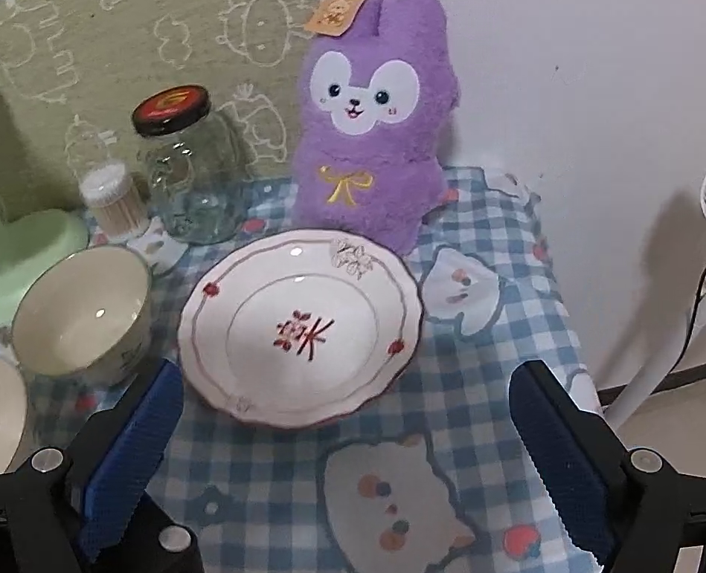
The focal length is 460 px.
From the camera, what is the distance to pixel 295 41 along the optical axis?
373 mm

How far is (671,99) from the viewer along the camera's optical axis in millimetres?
406

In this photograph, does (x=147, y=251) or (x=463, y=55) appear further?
(x=147, y=251)

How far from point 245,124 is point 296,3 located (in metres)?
0.136

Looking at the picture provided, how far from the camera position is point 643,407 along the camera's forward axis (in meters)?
0.981

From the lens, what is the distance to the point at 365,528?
24.6cm

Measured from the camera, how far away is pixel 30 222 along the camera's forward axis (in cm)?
45.3

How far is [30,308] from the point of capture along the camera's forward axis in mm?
301

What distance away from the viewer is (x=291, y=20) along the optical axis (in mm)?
357

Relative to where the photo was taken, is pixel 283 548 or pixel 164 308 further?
pixel 164 308

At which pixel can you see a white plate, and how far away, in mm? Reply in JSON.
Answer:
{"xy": [305, 326], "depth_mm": 347}

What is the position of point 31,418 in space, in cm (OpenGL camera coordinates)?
(-20.7, -9.1, -23.7)

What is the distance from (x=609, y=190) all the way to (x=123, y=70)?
1.888 feet

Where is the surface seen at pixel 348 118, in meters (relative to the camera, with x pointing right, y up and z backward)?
(-0.003, 0.128, -0.333)

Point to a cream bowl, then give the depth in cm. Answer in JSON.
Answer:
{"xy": [82, 315], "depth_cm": 33.2}

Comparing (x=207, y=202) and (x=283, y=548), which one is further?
(x=207, y=202)

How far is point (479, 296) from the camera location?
341 mm

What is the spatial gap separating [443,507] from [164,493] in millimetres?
178

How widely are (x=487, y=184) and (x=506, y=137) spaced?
0.200ft
